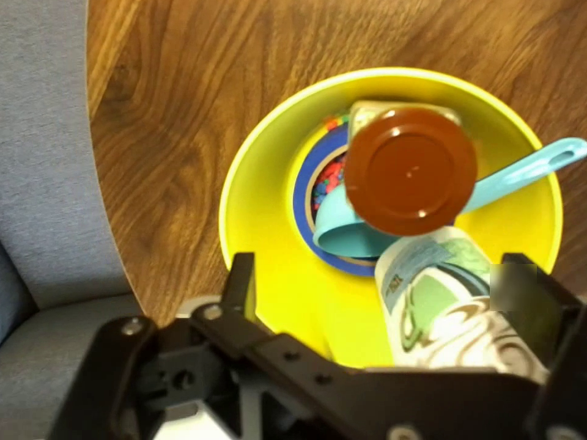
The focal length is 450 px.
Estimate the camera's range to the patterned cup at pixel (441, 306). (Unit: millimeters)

173mm

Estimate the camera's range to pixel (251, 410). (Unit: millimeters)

97mm

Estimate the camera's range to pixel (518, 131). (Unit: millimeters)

203mm

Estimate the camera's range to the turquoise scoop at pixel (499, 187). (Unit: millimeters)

202mm

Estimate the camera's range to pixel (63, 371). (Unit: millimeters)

1054mm

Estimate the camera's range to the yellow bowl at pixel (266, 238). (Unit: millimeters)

278mm

